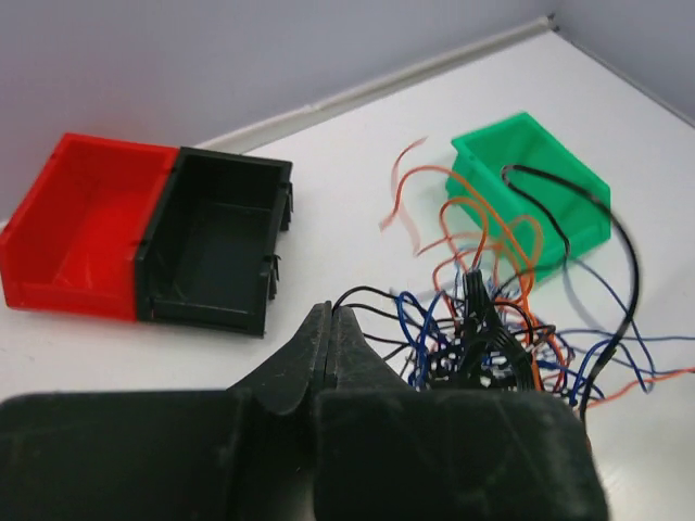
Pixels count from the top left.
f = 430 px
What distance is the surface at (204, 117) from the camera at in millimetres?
about 533 mm
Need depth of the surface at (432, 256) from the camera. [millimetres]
about 493 mm
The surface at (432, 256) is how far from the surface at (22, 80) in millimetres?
about 441 mm
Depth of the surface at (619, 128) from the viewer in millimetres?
about 641 mm
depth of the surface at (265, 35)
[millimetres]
about 496 mm
